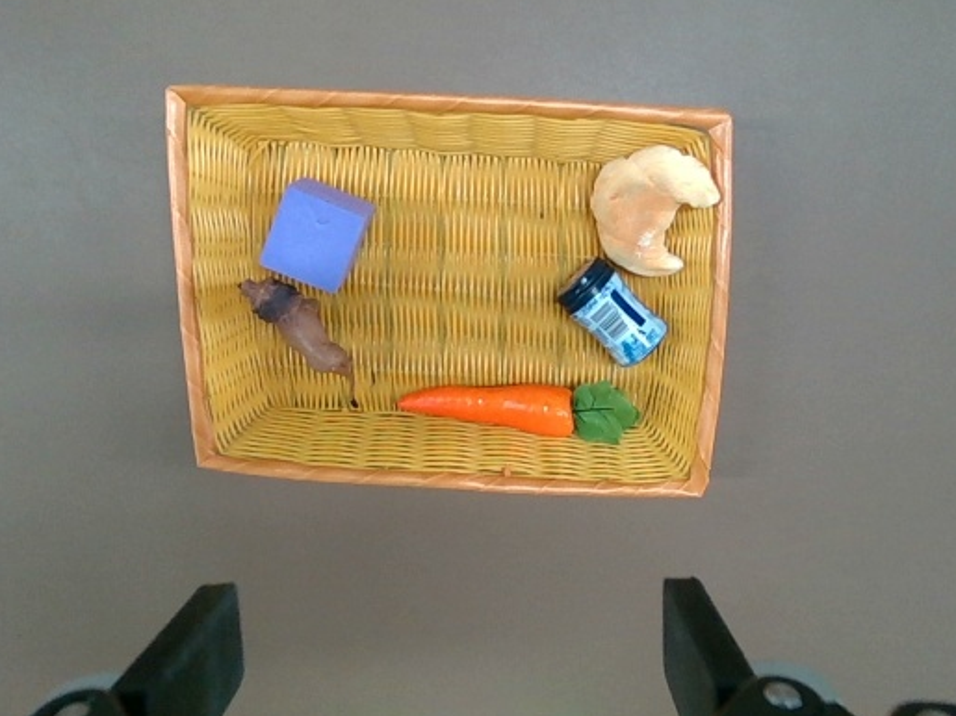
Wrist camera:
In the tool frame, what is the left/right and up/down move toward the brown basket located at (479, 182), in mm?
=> left by 3, then up by 127
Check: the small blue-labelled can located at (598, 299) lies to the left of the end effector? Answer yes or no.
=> No
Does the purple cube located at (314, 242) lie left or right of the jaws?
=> left
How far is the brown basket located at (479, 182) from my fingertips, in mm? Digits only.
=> 428
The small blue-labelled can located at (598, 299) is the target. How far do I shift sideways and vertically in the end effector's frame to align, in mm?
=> right by 86, then up by 39
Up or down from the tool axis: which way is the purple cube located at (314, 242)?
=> up
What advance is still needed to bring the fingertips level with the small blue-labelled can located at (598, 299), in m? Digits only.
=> 0.375
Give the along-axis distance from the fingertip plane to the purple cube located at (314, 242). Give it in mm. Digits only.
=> 358
